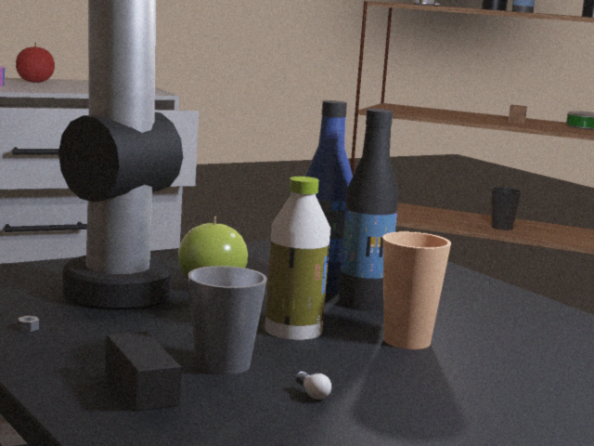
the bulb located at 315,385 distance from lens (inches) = 37.1
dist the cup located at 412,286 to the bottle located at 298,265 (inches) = 4.7
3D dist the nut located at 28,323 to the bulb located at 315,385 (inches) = 12.7
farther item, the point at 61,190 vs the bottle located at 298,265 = point at 61,190
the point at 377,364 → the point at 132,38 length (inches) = 17.0
